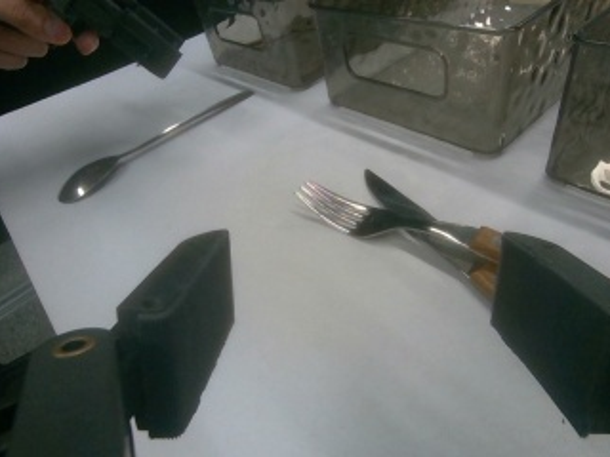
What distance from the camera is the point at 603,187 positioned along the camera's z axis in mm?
201

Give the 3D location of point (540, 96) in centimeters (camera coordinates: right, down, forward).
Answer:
(14.7, -8.3, 25.0)

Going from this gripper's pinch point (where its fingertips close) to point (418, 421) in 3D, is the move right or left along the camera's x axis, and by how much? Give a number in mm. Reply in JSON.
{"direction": "right", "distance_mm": 27}

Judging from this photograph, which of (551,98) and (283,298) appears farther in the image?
(551,98)

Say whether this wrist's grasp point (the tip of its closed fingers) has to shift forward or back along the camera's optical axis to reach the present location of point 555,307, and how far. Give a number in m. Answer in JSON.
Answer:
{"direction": "back", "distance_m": 0.035}

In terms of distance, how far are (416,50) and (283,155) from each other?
11.3 cm

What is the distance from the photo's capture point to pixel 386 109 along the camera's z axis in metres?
0.29

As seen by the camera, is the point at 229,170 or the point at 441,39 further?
the point at 229,170

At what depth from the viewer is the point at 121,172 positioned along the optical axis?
0.32m

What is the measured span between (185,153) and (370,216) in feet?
0.56

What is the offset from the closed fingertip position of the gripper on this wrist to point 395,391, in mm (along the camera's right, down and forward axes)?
(21, 57, 48)

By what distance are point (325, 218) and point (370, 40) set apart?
121mm

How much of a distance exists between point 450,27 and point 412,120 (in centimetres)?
7.2

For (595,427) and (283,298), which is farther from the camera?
(283,298)

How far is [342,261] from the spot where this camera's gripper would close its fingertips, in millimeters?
103

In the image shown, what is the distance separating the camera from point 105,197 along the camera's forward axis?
0.995 feet

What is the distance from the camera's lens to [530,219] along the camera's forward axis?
20.8 cm

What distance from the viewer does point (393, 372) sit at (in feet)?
0.54

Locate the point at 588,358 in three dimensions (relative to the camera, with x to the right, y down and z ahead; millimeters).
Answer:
(49, 22, 68)

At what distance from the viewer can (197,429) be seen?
0.17 meters

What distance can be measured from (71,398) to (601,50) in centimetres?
21.5

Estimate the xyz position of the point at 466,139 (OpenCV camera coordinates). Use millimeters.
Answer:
(100, -55, 252)

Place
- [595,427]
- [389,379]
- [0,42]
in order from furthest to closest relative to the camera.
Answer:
1. [0,42]
2. [389,379]
3. [595,427]

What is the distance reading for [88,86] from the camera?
1.570 ft

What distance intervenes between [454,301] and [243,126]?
9.03 inches

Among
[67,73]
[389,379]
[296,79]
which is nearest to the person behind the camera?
[389,379]

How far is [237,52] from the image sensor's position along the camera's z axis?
40.6cm
